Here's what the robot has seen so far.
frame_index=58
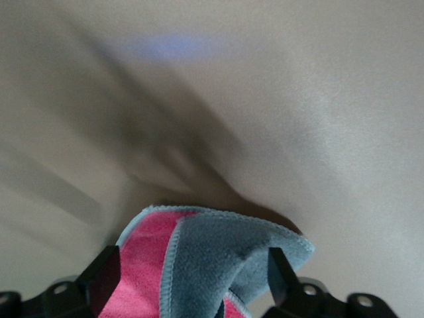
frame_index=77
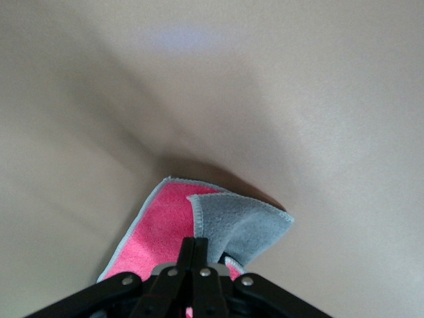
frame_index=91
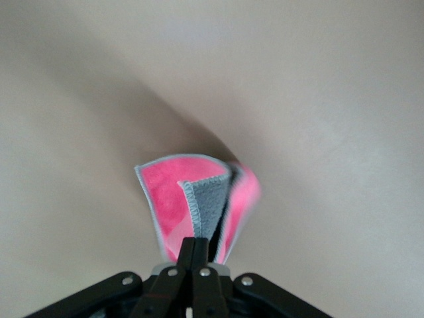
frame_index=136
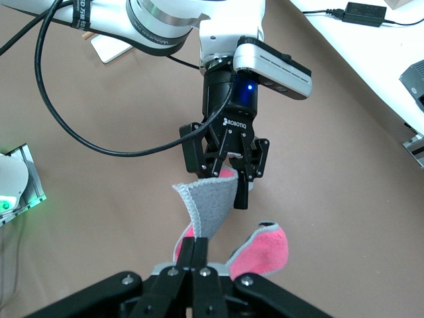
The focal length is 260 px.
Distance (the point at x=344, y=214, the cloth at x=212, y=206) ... 21.6 inches.
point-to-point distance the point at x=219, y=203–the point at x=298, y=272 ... 20.0 inches.
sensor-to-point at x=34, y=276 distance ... 26.5 inches.
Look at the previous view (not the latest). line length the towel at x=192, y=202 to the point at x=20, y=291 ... 16.1 inches.
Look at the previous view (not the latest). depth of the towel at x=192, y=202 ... 6.7 inches.
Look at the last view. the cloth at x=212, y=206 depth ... 7.2 inches.
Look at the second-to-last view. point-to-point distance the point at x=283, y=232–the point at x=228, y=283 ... 10.9 inches.
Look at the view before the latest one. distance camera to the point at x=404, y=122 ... 12.2 inches.
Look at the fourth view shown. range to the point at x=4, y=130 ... 31.7 inches.
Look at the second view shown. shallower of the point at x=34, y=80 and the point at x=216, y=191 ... The point at x=34, y=80.
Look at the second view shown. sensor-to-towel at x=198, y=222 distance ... 6.6 inches.
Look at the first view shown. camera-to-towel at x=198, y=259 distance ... 5.5 inches.
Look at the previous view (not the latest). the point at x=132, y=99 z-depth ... 11.1 inches.
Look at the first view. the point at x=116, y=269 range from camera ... 5.7 inches.
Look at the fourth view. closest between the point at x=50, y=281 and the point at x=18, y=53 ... The point at x=50, y=281.
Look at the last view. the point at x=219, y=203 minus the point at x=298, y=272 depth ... -16.1 inches.
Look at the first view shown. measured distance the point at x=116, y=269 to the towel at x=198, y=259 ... 1.9 inches.
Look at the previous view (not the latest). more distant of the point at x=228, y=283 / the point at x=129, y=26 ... The point at x=129, y=26.
